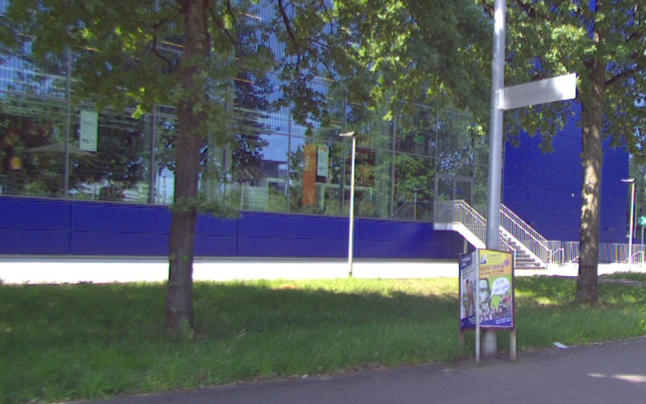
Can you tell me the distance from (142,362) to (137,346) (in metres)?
1.34

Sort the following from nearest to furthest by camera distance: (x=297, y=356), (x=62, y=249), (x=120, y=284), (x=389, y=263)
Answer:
1. (x=297, y=356)
2. (x=120, y=284)
3. (x=62, y=249)
4. (x=389, y=263)

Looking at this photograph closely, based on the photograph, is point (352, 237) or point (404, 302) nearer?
point (404, 302)

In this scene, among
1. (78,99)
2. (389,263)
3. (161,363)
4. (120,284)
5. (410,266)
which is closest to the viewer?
(161,363)

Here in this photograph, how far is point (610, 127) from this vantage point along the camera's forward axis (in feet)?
55.0

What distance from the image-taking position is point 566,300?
1551 cm

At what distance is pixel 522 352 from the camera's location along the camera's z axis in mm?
8022

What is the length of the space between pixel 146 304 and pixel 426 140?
3682 cm

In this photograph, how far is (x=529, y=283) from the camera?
2031 cm

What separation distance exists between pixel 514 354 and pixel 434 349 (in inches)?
37.0

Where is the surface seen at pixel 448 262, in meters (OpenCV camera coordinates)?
(5.66, 2.60, 29.95)

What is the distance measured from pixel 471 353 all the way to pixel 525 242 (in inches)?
938

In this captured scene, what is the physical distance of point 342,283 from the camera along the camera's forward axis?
17.5 m

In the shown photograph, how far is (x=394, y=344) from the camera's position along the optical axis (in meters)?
7.55

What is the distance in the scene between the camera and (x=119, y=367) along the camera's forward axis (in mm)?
6541

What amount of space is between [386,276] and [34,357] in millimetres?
13083

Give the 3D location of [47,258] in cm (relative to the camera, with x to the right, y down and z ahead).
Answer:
(-819, 169, 2177)

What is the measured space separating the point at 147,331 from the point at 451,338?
4106 mm

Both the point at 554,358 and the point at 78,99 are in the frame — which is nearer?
the point at 554,358

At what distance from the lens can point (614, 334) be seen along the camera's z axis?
9.33 m

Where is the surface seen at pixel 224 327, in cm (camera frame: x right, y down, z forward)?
(-140, 177, 1008)

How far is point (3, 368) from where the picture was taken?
265 inches

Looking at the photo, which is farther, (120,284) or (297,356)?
(120,284)
